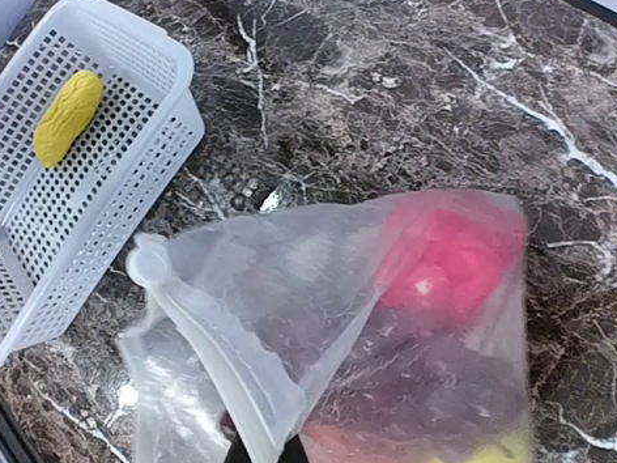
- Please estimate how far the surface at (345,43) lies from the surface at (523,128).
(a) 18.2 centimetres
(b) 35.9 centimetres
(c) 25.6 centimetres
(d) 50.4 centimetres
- (a) 18.2 centimetres
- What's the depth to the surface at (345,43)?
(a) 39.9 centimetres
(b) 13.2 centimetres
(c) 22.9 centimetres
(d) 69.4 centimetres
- (a) 39.9 centimetres
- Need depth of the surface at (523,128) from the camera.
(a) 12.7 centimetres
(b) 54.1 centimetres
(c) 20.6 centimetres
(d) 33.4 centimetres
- (d) 33.4 centimetres
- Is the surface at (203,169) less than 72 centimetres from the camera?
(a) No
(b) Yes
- (b) Yes
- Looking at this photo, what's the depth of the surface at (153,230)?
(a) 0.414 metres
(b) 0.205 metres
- (a) 0.414 metres
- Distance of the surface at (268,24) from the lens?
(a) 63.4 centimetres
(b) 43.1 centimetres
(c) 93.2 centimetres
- (b) 43.1 centimetres
